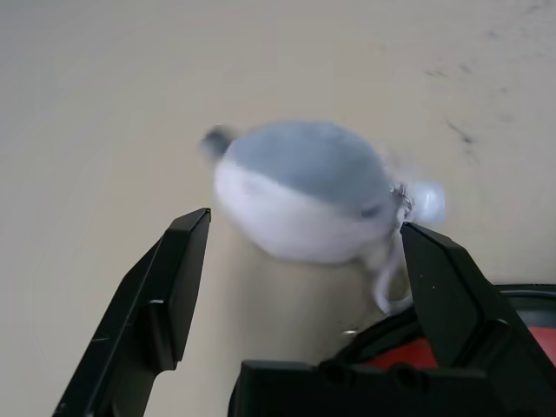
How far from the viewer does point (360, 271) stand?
188 mm

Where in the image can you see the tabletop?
(131,87)

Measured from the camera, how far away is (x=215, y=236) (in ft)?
0.76

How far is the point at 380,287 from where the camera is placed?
0.18 meters

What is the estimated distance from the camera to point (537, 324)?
0.476 ft

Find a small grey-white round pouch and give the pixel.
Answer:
(304,192)

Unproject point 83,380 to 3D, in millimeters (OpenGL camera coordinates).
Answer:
(-34, -30, -60)

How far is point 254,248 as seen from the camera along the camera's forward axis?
8.54 inches

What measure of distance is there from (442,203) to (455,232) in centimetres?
1.7

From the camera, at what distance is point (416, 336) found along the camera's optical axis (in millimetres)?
163

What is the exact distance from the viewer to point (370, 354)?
17.0 centimetres

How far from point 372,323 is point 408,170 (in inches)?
3.42

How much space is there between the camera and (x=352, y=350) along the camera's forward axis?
0.17 m

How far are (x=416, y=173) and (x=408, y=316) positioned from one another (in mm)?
78

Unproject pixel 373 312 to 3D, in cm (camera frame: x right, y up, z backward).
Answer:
(5.0, -5.3, -18.0)
